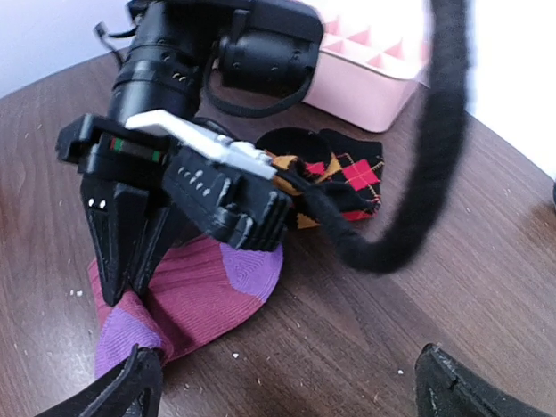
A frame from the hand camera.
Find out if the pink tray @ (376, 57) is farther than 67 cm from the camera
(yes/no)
no
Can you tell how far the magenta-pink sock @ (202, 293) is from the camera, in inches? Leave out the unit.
7.5
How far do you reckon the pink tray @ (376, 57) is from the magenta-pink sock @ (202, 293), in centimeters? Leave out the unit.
36.3
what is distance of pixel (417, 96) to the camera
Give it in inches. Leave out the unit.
17.0
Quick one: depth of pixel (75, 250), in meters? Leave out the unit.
0.205
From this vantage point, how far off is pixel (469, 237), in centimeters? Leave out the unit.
25.1
